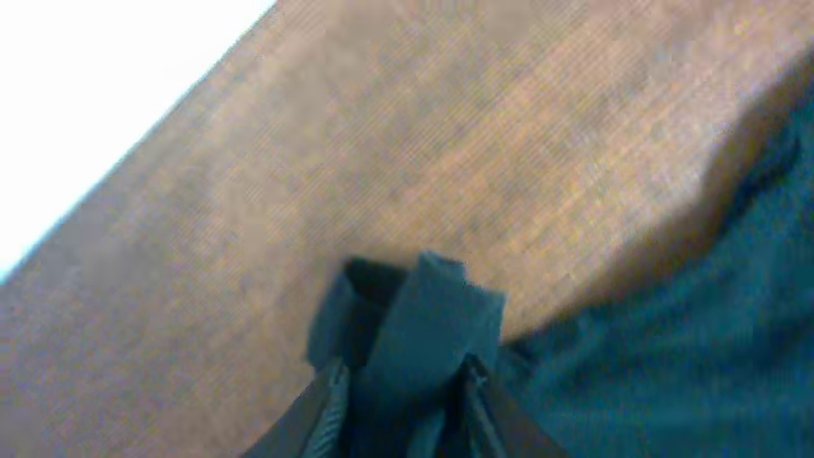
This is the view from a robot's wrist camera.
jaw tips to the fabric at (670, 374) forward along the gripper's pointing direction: 6 millimetres
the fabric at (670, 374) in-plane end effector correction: 67 millimetres to the right, 6 millimetres down
